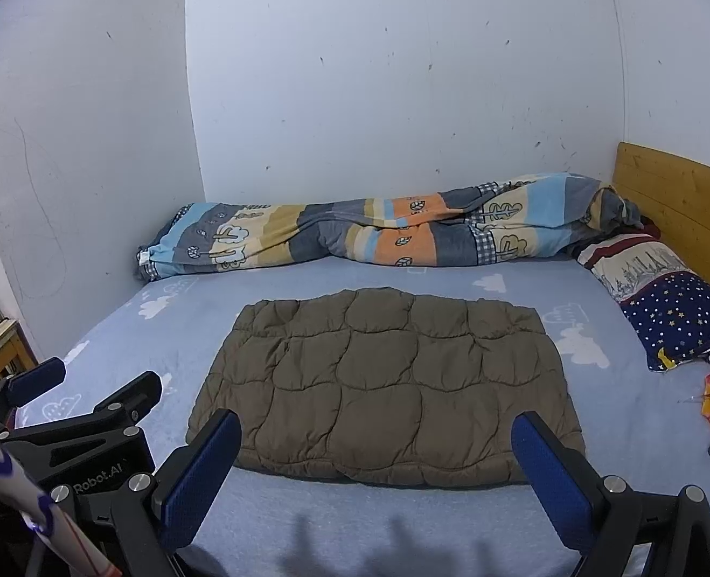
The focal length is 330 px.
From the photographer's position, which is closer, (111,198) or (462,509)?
(462,509)

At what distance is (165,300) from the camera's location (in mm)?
910

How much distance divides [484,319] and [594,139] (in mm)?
1214

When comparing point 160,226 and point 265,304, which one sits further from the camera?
point 160,226

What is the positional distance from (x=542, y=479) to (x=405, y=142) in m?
1.33

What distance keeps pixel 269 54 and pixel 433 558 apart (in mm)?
1611

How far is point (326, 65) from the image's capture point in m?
1.13

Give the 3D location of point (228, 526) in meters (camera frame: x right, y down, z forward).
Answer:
(-0.165, 0.289, 0.314)

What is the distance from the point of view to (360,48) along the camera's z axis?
107.1 centimetres

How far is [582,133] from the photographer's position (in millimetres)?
1051

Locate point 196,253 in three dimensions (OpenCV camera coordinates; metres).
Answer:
(-0.524, -0.123, 1.010)

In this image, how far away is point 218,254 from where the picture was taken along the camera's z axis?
1013 millimetres

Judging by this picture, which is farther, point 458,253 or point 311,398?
point 458,253

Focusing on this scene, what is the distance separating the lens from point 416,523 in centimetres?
30.7

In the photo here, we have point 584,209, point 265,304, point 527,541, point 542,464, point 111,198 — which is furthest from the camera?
point 111,198

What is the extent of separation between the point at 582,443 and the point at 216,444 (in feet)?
1.30

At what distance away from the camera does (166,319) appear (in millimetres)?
806

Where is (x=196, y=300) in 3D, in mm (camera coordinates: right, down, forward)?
(-456, 26, 879)

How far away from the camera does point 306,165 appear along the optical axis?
52.98 inches

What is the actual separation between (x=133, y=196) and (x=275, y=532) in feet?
3.89

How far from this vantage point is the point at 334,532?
309mm

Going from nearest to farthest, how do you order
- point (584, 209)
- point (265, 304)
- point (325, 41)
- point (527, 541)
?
1. point (527, 541)
2. point (265, 304)
3. point (584, 209)
4. point (325, 41)

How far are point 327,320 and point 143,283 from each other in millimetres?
939
